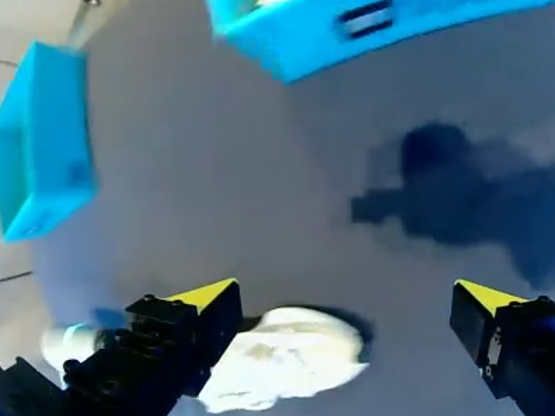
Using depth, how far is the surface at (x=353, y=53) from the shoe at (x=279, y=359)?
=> Approximately 32.4 cm.
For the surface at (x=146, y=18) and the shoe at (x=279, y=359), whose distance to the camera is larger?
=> The surface at (x=146, y=18).
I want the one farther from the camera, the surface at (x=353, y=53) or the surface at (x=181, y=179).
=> The surface at (x=181, y=179).
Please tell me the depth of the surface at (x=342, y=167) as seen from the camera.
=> Approximately 30.4 cm.
